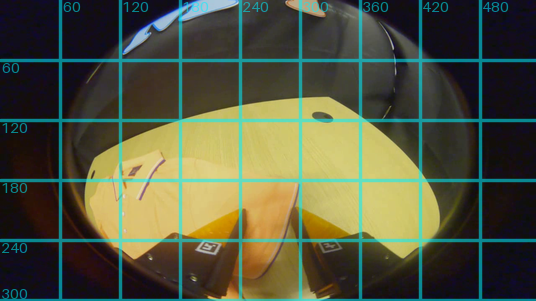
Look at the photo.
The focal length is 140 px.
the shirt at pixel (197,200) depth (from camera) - 6 in
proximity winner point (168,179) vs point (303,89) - Point (168,179)
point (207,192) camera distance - 6 in
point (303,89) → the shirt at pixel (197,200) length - 17 in
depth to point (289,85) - 14 in
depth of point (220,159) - 8 in
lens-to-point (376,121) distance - 15 in
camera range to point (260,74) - 12 in
